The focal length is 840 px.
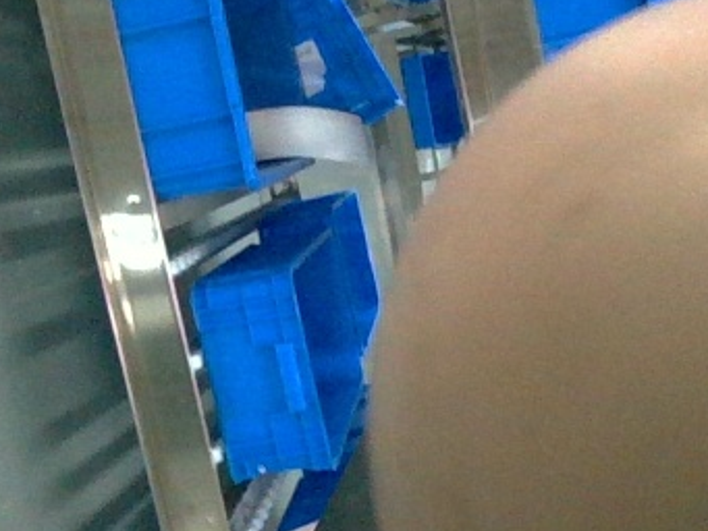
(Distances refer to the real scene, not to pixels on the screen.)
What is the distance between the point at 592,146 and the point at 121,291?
1162 mm

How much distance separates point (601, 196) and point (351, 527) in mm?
44

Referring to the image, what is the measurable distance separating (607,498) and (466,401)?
12 mm

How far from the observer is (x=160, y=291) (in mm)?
1166

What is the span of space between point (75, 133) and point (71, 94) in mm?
54

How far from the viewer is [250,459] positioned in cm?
129.5

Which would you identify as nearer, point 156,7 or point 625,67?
point 625,67

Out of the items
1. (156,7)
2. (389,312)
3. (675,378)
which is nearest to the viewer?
(675,378)

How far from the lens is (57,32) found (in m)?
1.11

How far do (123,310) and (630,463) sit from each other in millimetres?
1166

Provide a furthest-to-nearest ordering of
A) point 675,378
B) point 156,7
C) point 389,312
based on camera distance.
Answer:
point 156,7 → point 389,312 → point 675,378

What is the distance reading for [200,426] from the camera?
119.4 centimetres

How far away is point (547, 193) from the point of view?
0.200 feet

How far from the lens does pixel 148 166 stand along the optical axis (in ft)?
3.79

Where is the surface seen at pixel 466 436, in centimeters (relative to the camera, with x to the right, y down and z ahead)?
(0.8, 1.3, 6.3)

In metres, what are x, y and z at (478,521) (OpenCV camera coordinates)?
(0.009, 0.019, 0.063)

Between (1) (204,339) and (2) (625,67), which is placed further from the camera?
(1) (204,339)

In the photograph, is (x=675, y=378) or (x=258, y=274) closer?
(x=675, y=378)

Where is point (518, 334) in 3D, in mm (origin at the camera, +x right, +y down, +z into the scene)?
(12, 5, 60)

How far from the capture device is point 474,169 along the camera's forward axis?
0.07 metres

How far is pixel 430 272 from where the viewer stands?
6.9cm

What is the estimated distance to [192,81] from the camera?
1123mm
